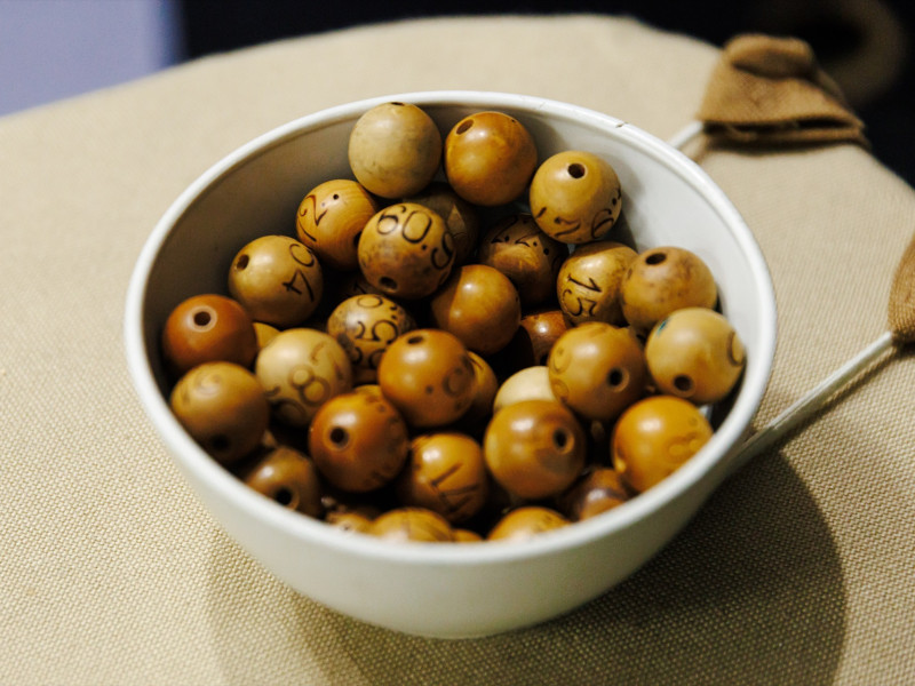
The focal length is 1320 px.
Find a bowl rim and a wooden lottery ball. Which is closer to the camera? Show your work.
Bowl rim: at (452, 552), depth ≈ 23.9 cm
Wooden lottery ball: at (657, 439), depth ≈ 26.5 cm
Comparison: 23.9 < 26.5
Answer: bowl rim
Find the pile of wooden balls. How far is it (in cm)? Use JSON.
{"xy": [455, 341], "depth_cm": 28.6}
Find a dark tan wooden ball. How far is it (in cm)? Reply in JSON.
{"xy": [222, 409], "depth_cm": 26.7}
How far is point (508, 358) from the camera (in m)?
0.316
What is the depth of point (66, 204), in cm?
39.2
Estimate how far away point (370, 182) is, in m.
0.309
